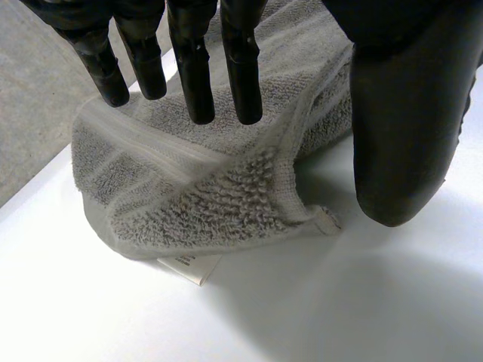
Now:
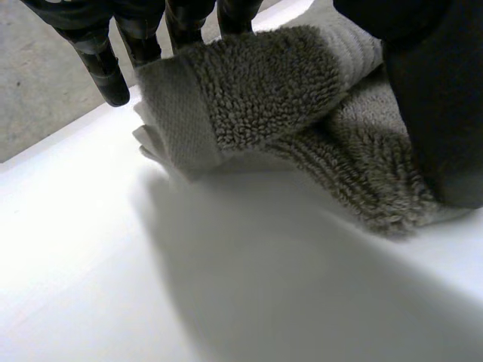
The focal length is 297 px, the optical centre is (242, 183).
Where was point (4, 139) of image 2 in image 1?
out of view
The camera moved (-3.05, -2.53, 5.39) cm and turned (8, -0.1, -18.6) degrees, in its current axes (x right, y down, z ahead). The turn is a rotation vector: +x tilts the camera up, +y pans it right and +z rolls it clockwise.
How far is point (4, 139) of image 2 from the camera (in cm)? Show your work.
In image 1: out of view, so can't triangulate
Depth by eye ~ 51.5 cm
